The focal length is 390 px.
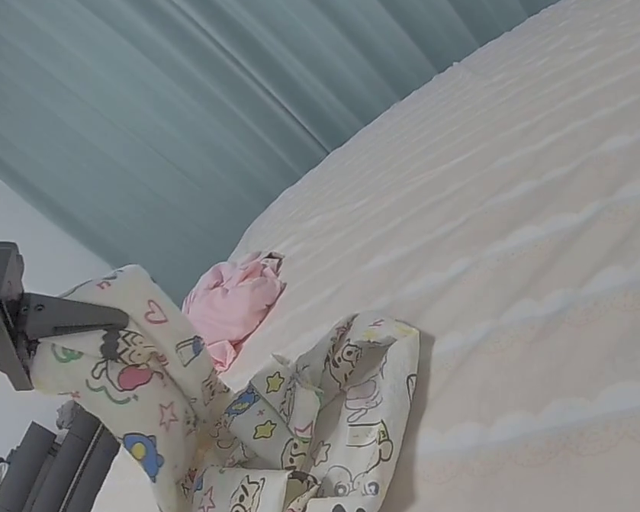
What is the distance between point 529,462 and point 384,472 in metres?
0.082

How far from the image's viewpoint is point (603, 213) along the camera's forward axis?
0.228 meters

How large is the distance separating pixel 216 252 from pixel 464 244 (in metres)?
2.117

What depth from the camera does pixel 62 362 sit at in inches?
9.92

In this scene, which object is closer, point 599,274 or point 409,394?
point 599,274

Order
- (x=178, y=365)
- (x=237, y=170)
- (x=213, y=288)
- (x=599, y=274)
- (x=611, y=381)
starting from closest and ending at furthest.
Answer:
(x=611, y=381)
(x=599, y=274)
(x=178, y=365)
(x=213, y=288)
(x=237, y=170)

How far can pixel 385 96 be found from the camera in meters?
1.564

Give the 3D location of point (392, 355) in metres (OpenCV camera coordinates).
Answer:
(0.049, 0.067, 0.265)

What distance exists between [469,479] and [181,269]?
249.6 centimetres

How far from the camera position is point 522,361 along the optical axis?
0.193 m

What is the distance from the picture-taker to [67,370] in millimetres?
253

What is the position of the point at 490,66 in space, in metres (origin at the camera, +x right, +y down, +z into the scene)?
(0.339, -0.429, 0.806)

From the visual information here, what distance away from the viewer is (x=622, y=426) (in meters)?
0.123

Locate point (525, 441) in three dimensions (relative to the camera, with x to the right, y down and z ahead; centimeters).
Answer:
(9.7, 8.4, 15.5)

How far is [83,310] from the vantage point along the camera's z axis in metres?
0.262

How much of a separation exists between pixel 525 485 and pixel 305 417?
0.175m

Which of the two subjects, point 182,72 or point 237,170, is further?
point 237,170

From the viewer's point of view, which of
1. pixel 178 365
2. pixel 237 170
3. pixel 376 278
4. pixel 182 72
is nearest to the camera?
pixel 178 365

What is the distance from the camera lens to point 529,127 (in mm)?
413

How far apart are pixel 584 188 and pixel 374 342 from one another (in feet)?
0.653

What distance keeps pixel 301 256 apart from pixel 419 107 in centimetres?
52.2

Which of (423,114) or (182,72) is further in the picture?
(182,72)

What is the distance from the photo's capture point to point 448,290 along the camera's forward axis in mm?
299
